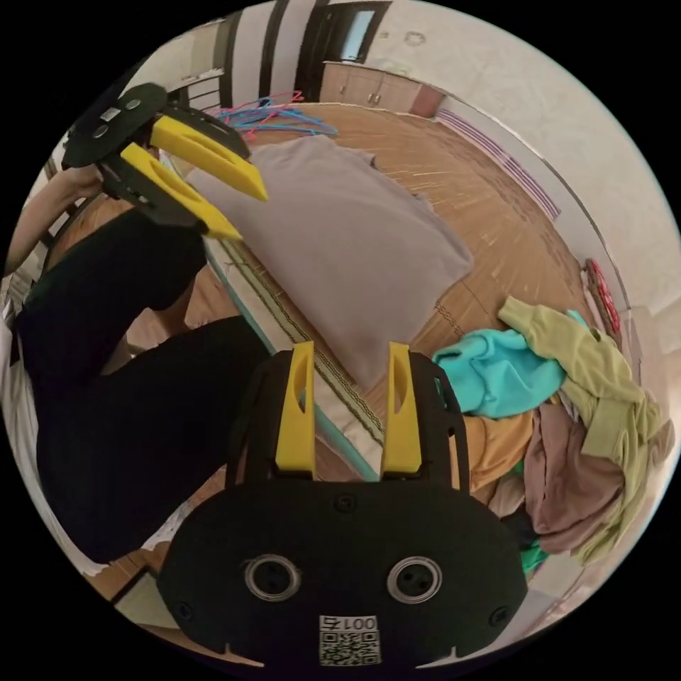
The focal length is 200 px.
(1) From this vantage point, how far off is point (376, 425) in mm?
Solution: 204
(2) Checking: how far is point (274, 208) from my camera right now in mm?
Solution: 239
(3) How far off is point (320, 193) from whoever took this picture in mm?
Solution: 264
(4) Next, the distance between point (328, 351) and point (241, 269). Use mm.
Solution: 143
